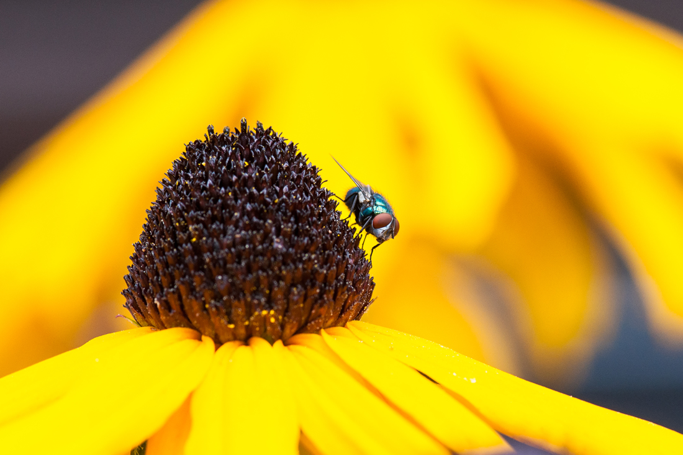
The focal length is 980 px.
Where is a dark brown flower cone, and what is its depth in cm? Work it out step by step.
Location: (245, 244)
Opposite edges: (143, 228), (368, 264)
Apparent span = √((368 - 143)² + (264 - 228)²) = 228 px
Actual span ≈ 1.7 cm
Distance = focal length · actual span / apparent span = 980 · 1.7 / 228 = 7.3 cm
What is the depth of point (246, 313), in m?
0.07
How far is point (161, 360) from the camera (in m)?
0.07
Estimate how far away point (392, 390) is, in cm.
6.9
